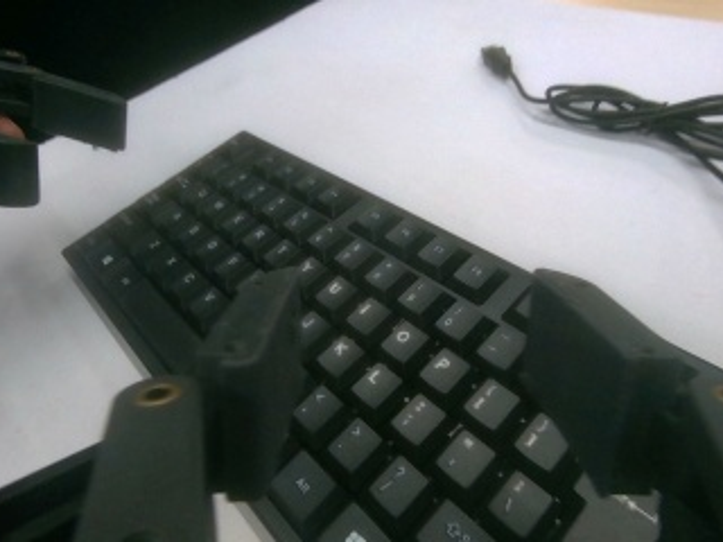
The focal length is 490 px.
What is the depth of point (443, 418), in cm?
15.5
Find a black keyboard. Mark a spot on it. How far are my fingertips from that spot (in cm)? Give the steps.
Where the fingertips would meet: at (408, 299), depth ≈ 11.2 cm
Black keyboard: at (428, 459), depth ≈ 15.0 cm
Ahead = object depth − fingertip depth = 15.0 − 11.2 = 3.8 cm
Right of the fingertips ≈ 0.9 cm
Down from the fingertips ≈ 5.1 cm
Distance = √(ahead² + right² + down²) = √(3.8² + 0.9² + 5.1²) = 6.4 cm
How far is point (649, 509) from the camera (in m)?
0.126
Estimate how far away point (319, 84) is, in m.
0.377
